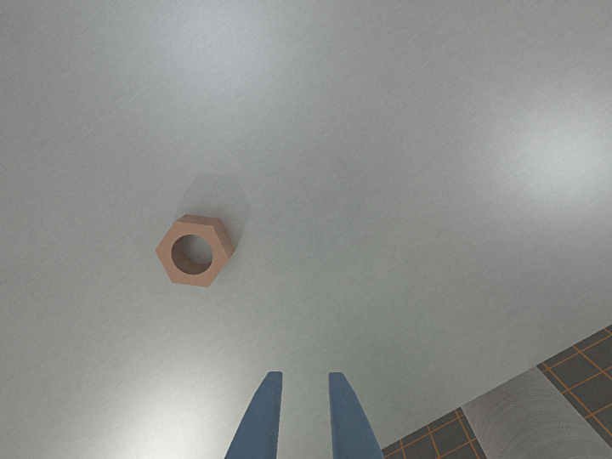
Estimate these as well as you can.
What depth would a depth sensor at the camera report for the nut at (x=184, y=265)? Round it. 26 cm
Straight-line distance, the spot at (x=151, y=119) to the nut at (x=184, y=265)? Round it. 9 cm
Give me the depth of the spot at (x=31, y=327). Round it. 28 cm
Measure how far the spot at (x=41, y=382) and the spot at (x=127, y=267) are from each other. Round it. 11 cm
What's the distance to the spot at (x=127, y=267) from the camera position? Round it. 27 cm
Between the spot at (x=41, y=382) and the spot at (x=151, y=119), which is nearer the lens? the spot at (x=151, y=119)
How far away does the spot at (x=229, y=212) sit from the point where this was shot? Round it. 26 cm
